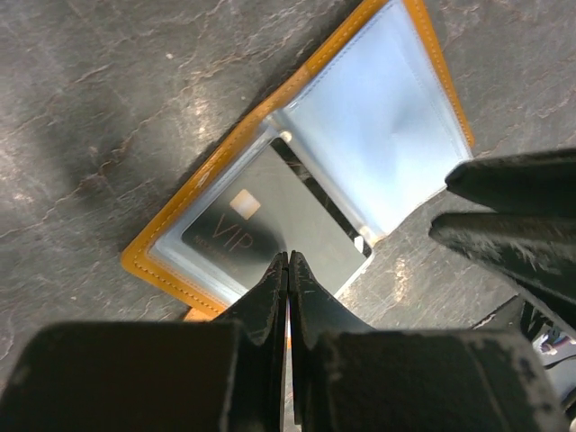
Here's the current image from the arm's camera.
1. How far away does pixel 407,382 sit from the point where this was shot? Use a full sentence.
Relative to the camera, pixel 407,382 sits at a depth of 3 cm.
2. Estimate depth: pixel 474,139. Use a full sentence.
The z-distance from the camera to pixel 474,139 is 22 cm.
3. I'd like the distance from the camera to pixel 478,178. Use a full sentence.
Pixel 478,178 is at a depth of 11 cm.
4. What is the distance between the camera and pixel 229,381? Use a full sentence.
Looking through the camera, pixel 229,381 is about 3 cm away.
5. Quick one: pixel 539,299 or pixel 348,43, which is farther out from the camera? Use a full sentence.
Of pixel 348,43 and pixel 539,299, the more distant from the viewpoint is pixel 348,43.
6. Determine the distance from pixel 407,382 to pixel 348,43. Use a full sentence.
Taking depth into account, pixel 407,382 and pixel 348,43 are 13 cm apart.
